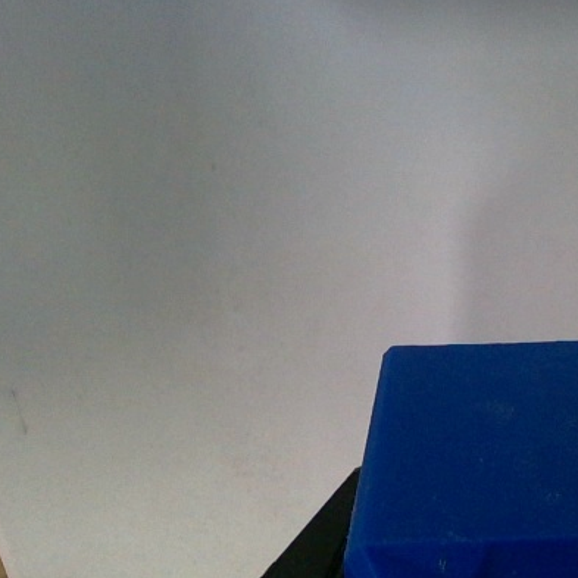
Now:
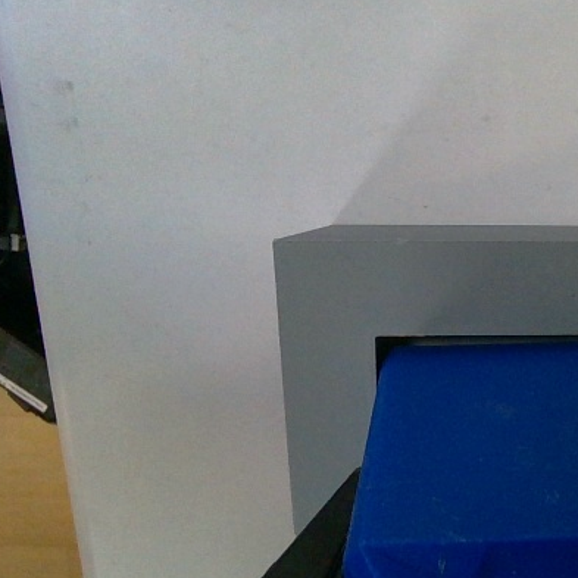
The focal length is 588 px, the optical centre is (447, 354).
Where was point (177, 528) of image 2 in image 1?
out of view
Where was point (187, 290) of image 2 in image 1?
out of view
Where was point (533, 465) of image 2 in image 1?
on the gripper
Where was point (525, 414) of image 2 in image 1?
on the gripper
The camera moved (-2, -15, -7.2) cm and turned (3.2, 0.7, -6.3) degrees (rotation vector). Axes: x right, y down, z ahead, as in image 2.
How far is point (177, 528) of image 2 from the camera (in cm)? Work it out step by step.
Same point in image 1: out of view, so can't triangulate
Estimated depth ≈ 20.9 cm
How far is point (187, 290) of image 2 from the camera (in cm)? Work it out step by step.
Same point in image 1: out of view, so can't triangulate
Estimated depth ≈ 19.2 cm
